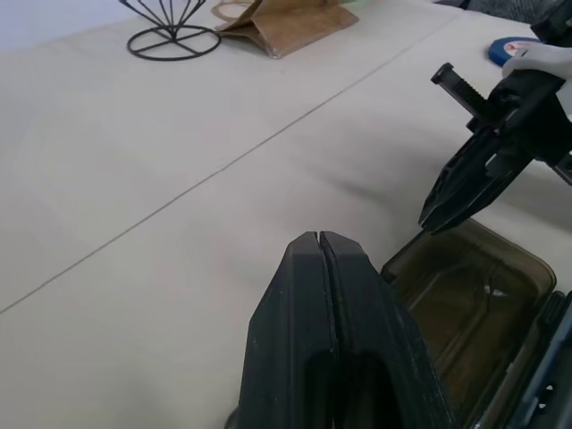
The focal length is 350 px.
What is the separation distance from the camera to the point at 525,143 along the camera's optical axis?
197 mm

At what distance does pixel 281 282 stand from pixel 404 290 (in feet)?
0.52

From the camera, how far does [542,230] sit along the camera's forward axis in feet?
0.82

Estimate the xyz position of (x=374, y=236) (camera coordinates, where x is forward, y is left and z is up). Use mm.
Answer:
(244, -61, -14)

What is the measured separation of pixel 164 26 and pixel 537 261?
22.39 inches

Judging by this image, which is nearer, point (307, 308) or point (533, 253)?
point (307, 308)

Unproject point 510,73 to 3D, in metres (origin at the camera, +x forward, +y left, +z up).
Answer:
(0.215, -0.140, 0.089)

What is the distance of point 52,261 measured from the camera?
23.5 cm

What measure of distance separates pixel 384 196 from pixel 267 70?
10.37 inches

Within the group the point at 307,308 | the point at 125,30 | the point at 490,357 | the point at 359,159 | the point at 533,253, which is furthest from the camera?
the point at 125,30

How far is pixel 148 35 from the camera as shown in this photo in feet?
1.72

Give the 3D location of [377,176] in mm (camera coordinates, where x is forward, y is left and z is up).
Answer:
(297, -78, 34)

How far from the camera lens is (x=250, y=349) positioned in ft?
0.21

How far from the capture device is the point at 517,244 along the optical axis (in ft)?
0.78

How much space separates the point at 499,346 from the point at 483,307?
22 mm

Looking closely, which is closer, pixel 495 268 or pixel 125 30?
pixel 495 268

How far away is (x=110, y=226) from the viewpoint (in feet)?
0.84

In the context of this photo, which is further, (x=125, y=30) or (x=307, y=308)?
(x=125, y=30)

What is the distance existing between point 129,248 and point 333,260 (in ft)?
0.68

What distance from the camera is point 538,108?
0.19 metres

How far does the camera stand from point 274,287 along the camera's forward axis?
0.07m

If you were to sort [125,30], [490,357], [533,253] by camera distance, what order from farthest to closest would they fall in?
[125,30]
[533,253]
[490,357]
